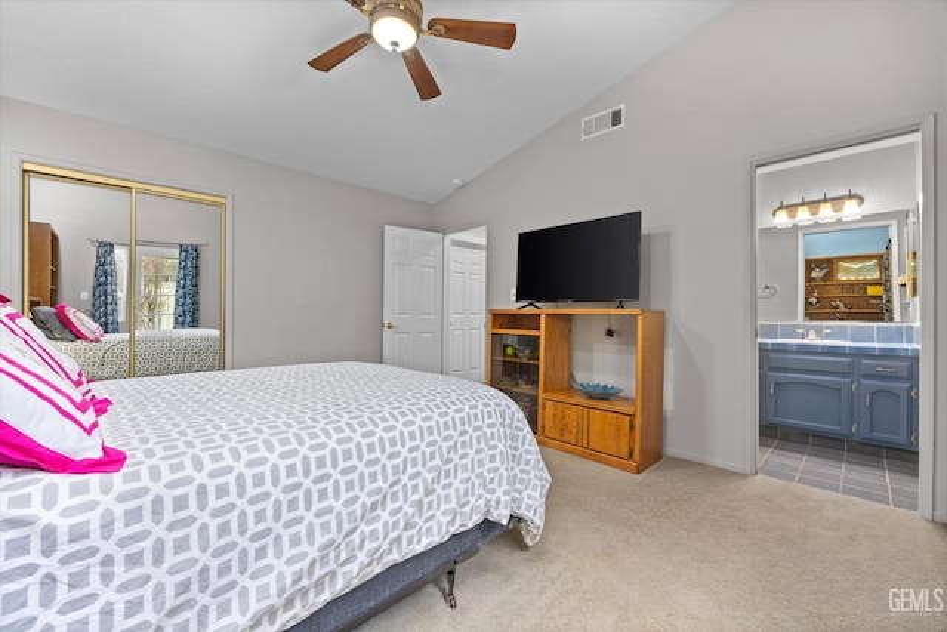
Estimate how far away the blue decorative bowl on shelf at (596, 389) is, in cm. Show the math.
Opposite edges: (574, 386), (623, 391)
Physical size ≈ 38.2 cm
Apparent size = √((623 − 574)² + (391 − 386)²) = 49 px
Focal length ≈ 420 px
Depth = focal length × physical size / apparent size = 420 × 38.2 / 49 = 327.4 cm
